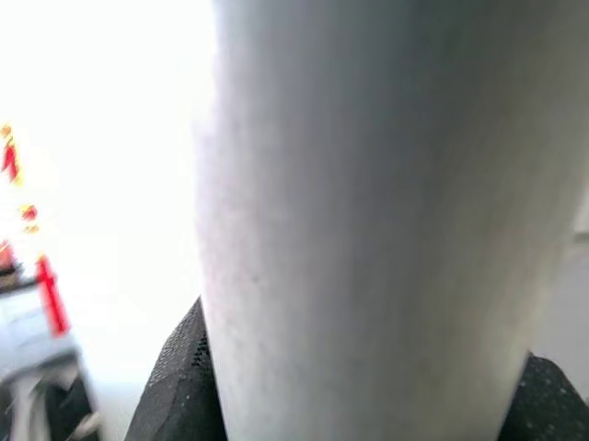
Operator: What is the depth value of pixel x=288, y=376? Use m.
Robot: The camera sees pixel x=288, y=376 at a depth of 0.060 metres.
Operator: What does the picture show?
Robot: A close-up of a smooth, greyish-white rounded object between two dark gripper fingers, with a bright, blurry background and red and yellow decorations at the left.
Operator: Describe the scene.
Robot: A smooth, pale grey, rounded object fills most of the view, very close to the camera and out of focus. Dark, textured gripper fingers show at the bottom on either side of it. The background is bright white and blurry, with red and yellow decorations hanging at the left and some dark shapes below them.
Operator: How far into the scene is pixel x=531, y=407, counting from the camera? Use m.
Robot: Pixel x=531, y=407 sits 0.062 metres from the camera.
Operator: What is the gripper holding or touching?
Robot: Apparently a smooth, pale grey rounded object.
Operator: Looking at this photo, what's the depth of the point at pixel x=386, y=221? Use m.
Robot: Along the camera's viewing axis, the point at pixel x=386, y=221 is 0.052 metres out.
